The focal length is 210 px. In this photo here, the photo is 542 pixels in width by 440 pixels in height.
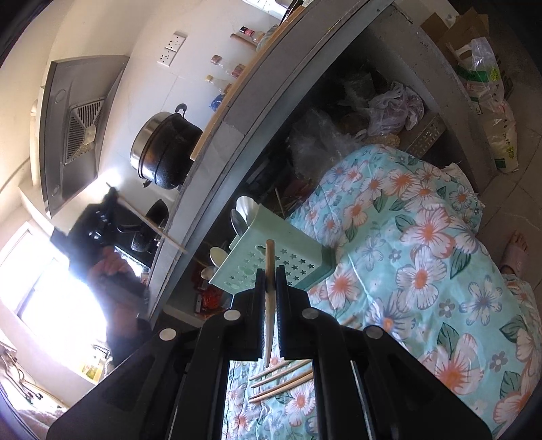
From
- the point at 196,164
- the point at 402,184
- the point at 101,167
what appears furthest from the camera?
the point at 101,167

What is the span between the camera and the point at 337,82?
544 mm

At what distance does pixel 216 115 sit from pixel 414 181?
382mm

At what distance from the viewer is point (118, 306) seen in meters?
0.207

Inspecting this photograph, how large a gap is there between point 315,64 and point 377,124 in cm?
27.6

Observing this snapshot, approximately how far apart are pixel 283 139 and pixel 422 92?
0.592 metres

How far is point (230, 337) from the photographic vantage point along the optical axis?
2.90 inches

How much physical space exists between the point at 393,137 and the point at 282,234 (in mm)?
456

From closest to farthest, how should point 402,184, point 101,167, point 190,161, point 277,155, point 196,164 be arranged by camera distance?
point 402,184
point 196,164
point 190,161
point 277,155
point 101,167

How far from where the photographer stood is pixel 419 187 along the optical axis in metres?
0.229

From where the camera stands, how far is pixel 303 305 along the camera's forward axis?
0.285ft

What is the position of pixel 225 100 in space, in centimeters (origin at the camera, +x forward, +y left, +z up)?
(36.5, 8.8, 25.1)

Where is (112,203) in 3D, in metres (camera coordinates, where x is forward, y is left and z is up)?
(0.295, 0.277, 0.035)

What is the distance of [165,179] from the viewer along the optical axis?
65.3 centimetres

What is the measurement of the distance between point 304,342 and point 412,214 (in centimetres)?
23.3

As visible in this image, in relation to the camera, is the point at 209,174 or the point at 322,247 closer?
the point at 322,247

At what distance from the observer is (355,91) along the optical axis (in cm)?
49.4

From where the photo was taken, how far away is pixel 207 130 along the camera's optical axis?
1.299ft

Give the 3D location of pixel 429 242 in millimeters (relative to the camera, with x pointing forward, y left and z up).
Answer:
(179, -178, -20)

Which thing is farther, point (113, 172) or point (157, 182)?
point (113, 172)

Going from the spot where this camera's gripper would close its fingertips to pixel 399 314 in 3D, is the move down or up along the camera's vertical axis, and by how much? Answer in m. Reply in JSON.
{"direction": "down", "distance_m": 0.057}

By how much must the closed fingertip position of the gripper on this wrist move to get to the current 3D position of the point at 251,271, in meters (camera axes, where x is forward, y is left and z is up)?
(0.200, 0.029, -0.041)

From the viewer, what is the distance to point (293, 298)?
92 millimetres

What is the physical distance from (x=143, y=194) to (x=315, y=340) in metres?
1.392

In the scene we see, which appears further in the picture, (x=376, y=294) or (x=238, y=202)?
(x=238, y=202)

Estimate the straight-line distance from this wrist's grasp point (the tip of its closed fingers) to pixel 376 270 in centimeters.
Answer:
16.8

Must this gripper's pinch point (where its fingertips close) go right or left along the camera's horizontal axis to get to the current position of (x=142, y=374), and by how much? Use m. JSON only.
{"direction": "left", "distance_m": 0.044}
